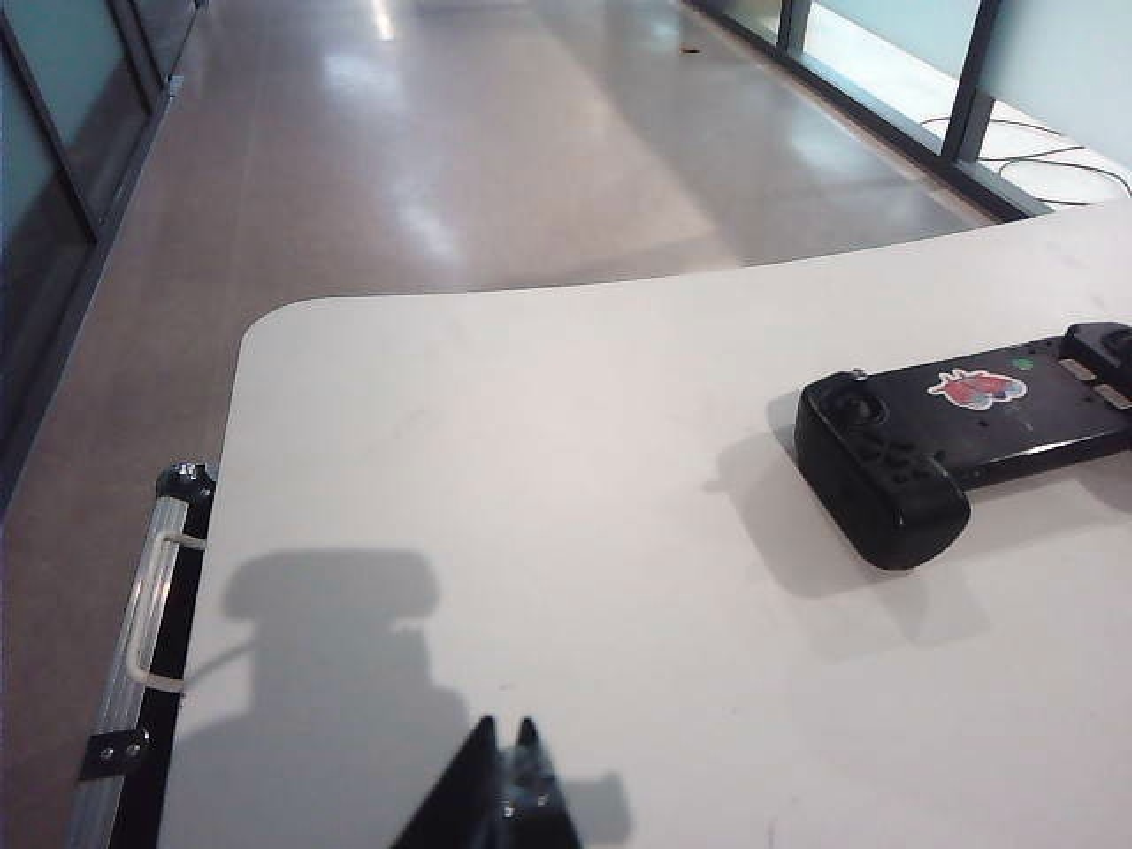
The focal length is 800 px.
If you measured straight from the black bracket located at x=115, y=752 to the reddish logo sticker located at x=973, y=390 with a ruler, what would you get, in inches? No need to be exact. Estimated: 22 inches.
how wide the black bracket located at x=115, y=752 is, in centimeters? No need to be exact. Best guess: 4 centimeters.
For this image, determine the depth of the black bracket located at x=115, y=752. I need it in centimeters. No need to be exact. Estimated at 52 centimeters.
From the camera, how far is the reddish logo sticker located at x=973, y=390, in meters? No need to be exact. Close to 0.43 meters.
